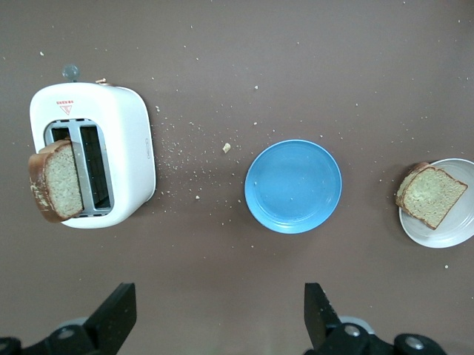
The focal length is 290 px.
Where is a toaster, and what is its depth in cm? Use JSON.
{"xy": [102, 116], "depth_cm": 41.0}
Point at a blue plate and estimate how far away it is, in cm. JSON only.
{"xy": [293, 181], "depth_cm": 59.6}
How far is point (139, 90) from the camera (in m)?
0.56
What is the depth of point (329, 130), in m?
0.58
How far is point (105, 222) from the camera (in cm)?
44.5
